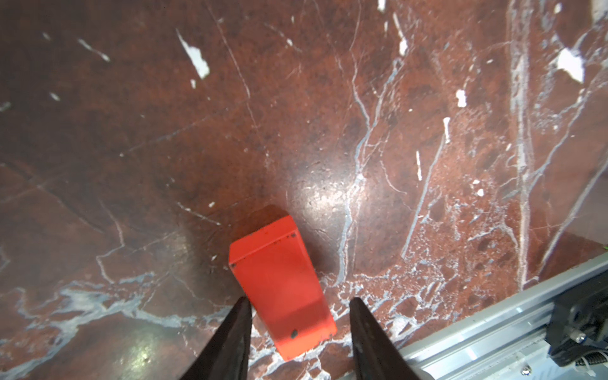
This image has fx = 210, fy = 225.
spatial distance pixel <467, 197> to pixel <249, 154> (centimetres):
12.5
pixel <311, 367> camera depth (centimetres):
13.1
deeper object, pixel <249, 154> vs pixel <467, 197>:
pixel <467, 197>
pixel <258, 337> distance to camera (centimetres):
11.3
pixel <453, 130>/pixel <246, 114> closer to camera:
pixel <246, 114>
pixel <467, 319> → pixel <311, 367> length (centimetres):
12.2
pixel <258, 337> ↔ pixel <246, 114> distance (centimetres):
10.5
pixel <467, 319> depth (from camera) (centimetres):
16.0
